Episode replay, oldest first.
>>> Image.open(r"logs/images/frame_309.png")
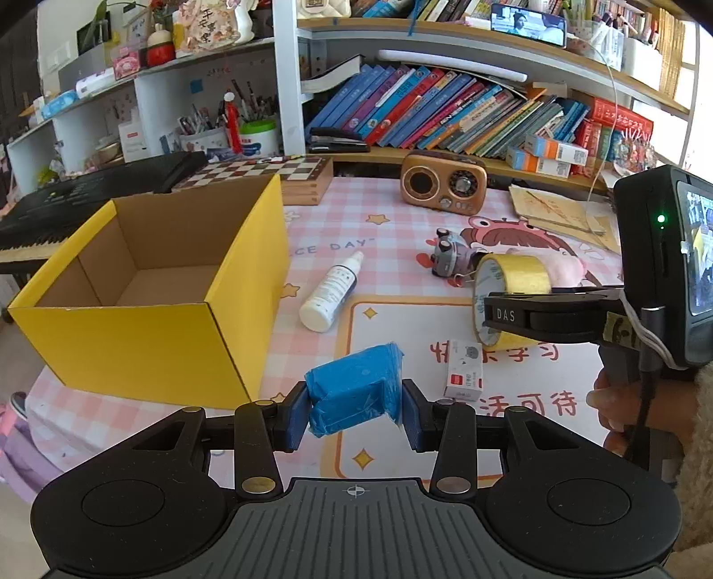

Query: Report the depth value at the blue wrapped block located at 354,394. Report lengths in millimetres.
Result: 128 mm.
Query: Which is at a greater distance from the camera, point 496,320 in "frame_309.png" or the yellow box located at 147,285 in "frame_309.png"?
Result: The yellow box located at 147,285 in "frame_309.png".
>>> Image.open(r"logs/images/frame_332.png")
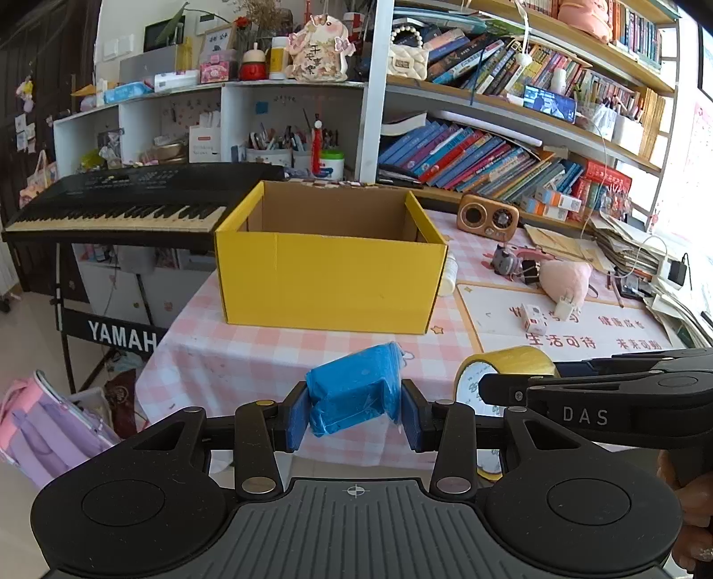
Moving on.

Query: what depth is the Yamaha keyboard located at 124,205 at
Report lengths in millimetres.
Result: 651 mm.
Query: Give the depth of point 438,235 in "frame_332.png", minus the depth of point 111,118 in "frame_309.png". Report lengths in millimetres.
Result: -434 mm.
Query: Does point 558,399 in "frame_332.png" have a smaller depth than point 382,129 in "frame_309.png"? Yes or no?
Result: Yes.
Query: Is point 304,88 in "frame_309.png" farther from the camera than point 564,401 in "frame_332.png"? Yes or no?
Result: Yes.
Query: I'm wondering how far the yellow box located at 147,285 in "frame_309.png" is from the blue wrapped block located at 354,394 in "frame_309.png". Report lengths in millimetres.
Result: 378 mm.
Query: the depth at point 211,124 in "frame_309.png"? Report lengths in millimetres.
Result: 752 mm.
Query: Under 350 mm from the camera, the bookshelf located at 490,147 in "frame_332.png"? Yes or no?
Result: No.
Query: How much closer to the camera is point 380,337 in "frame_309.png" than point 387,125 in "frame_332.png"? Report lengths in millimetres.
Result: 429 mm.
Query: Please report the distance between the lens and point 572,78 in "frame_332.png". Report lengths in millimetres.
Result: 620 mm.
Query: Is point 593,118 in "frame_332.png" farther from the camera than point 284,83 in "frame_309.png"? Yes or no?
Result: Yes.
